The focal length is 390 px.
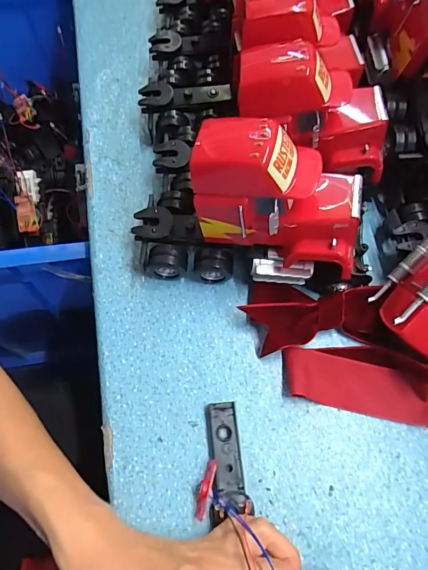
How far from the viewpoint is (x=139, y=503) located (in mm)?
267

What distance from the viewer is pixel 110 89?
0.423 meters

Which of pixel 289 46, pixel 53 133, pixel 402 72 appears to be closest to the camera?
pixel 289 46

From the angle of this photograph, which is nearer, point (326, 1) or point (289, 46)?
point (289, 46)

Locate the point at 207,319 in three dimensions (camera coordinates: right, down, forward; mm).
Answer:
(-6, 30, 327)

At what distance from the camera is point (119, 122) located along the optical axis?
405mm

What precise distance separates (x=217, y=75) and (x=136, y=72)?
104mm

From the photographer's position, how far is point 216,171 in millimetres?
250

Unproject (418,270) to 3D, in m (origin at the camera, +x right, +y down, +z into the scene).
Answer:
(0.159, -0.011, 0.305)

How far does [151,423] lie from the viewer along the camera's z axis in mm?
290

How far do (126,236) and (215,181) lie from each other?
0.419 ft

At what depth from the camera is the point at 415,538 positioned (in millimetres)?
268

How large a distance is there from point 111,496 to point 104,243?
0.674ft

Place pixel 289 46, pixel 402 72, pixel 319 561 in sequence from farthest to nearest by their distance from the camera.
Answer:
pixel 402 72, pixel 289 46, pixel 319 561

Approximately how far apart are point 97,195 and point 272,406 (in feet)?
0.804

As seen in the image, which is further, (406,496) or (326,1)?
(326,1)

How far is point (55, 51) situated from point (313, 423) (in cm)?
66.8

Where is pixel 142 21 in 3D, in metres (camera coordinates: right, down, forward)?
(-0.084, -0.310, 0.467)

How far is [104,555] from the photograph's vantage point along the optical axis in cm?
21.2

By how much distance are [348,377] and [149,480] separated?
0.172m

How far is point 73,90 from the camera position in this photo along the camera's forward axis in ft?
2.018

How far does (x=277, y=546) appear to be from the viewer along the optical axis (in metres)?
0.228
